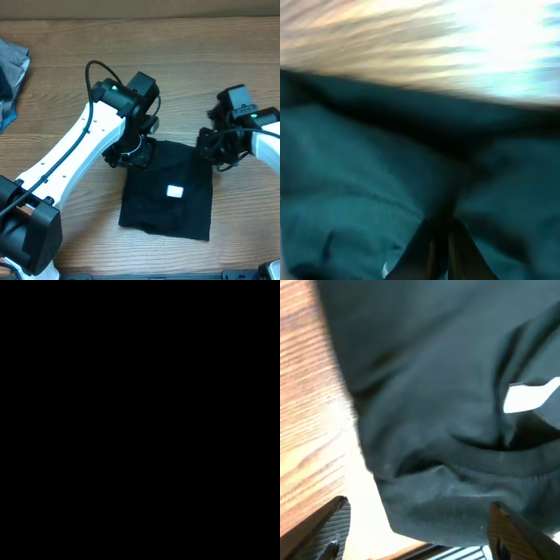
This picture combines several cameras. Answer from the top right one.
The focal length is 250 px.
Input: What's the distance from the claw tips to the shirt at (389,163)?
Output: 9 cm
